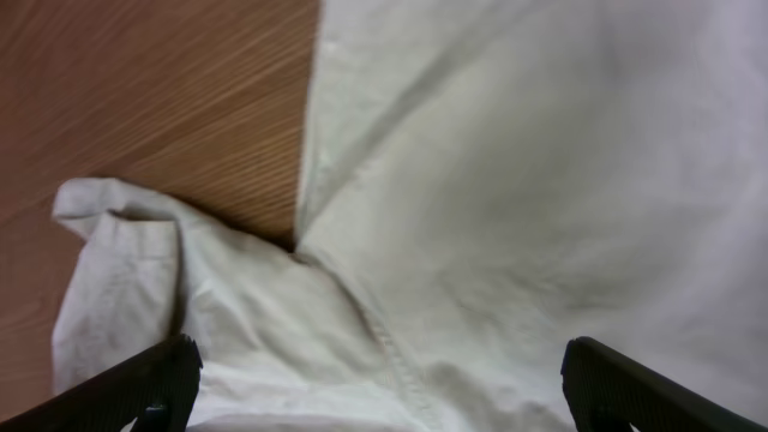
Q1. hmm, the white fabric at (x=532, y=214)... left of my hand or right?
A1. Right!

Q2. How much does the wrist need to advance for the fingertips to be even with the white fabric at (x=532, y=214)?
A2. The white fabric at (x=532, y=214): 12.9 centimetres.

